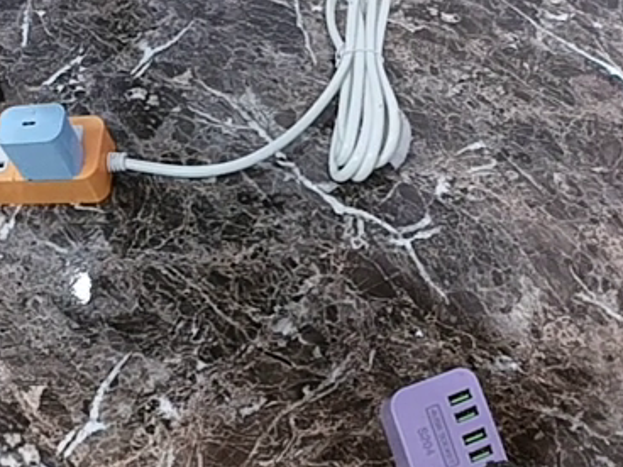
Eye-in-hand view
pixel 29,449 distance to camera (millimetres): 285
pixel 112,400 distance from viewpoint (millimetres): 302
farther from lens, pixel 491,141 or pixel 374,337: pixel 491,141
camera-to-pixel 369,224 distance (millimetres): 359
